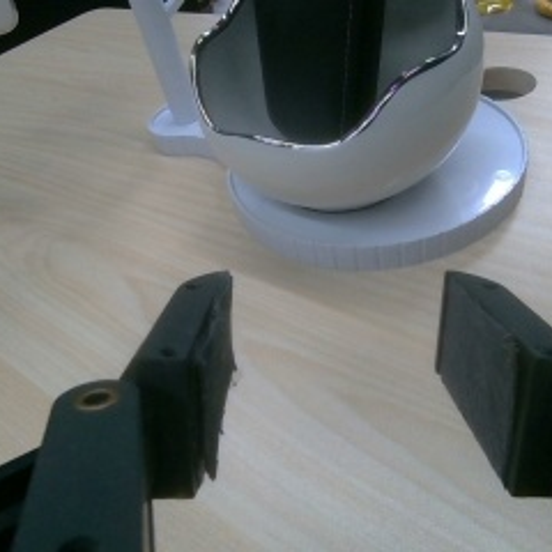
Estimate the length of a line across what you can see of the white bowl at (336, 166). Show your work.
Real size: about 12.0 cm
Edges: (198, 105), (474, 105)
Size in pixels = 474 - 198 = 276 px
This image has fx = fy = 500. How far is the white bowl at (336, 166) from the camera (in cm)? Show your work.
Depth = focal length * real size / size in pixels = 500 * 12.0 / 276 = 21.7 cm
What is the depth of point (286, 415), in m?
0.197
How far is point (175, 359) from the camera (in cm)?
7.1
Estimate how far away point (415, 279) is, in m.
0.232
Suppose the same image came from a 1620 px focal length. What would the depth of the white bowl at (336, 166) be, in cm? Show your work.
Depth = focal length * real size / size in pixels = 1620 * 12.0 / 276 = 70.4 cm
